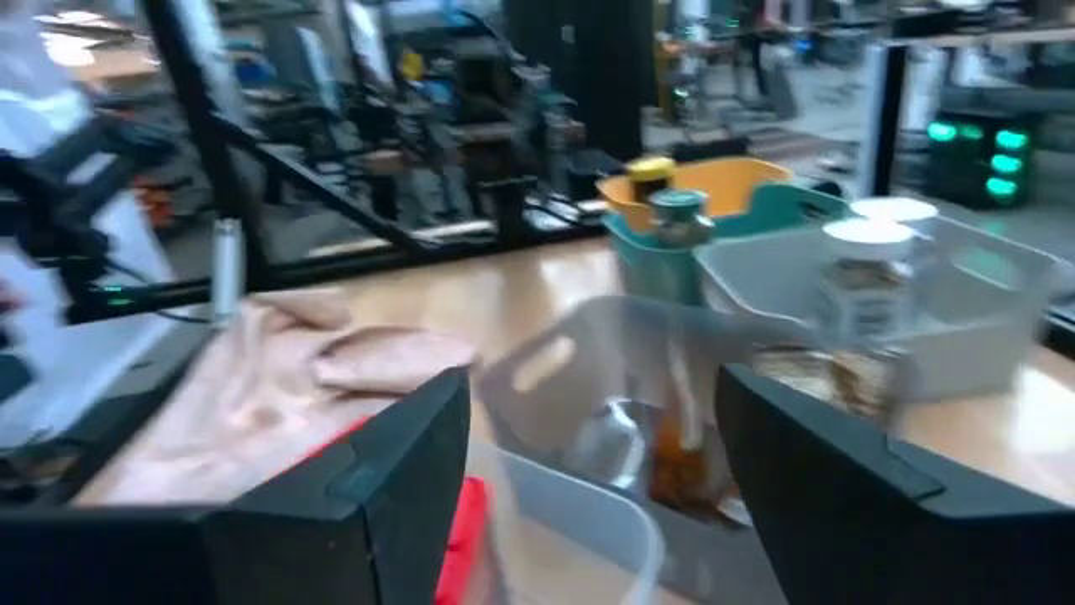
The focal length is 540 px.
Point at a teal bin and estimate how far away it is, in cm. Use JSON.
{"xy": [659, 269], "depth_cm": 46.6}
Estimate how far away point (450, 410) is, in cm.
9.1
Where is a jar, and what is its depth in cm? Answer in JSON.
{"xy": [867, 274], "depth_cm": 33.5}
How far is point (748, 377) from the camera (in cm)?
9.6
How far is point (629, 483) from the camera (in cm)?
31.7
